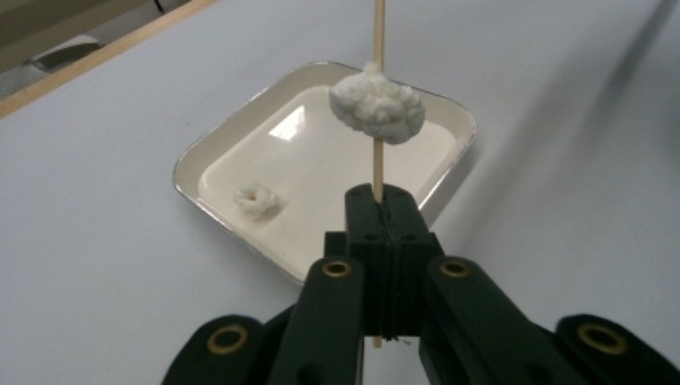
Prompt: distance from camera to the spot at pixel [45, 40] in cm?
Response: Around 128.3 cm.

Prompt: How far away from the viewer does the spot at pixel [307, 244] sit in cm?
Response: Around 18.9 cm.

Prompt: Where in the image can you see the white tray?
Response: [448, 121]

